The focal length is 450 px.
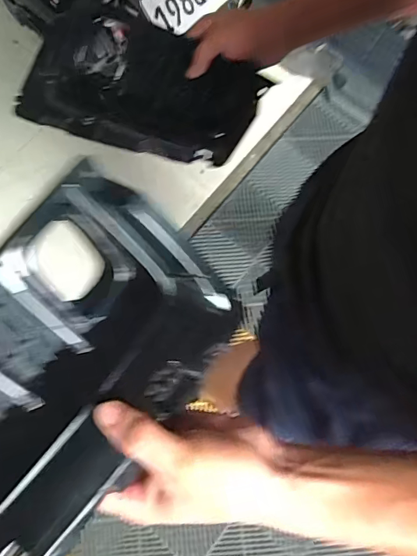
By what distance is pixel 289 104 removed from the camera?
5.243 feet

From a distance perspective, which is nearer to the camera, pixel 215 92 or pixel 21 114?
pixel 21 114

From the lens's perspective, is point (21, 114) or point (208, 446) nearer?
point (208, 446)

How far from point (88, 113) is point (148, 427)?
1.241ft

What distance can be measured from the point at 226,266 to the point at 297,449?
111.2 cm

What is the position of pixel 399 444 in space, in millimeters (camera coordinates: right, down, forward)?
(187, 165, 506)

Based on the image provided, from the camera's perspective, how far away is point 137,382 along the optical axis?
12.10 inches

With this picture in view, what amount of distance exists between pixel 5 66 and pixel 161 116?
1.446m

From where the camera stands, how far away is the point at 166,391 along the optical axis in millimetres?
313

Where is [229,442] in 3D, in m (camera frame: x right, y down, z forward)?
(0.010, 0.103, 0.304)

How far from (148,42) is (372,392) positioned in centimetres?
48.1

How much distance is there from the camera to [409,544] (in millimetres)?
321

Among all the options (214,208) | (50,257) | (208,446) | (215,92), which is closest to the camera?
(208,446)

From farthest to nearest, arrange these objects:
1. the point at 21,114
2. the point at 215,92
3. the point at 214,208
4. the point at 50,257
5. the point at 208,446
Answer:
the point at 214,208 → the point at 215,92 → the point at 21,114 → the point at 50,257 → the point at 208,446

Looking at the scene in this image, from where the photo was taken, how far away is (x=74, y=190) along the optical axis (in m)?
0.288

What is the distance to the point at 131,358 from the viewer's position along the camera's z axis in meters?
0.313

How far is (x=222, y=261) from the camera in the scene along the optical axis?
144.0 centimetres

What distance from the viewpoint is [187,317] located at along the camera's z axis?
0.335 metres

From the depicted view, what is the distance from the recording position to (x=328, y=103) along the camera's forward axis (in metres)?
1.589

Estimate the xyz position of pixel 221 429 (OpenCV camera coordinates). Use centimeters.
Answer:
(0.5, 10.1, 32.4)

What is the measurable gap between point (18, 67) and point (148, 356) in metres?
1.727

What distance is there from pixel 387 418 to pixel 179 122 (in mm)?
398
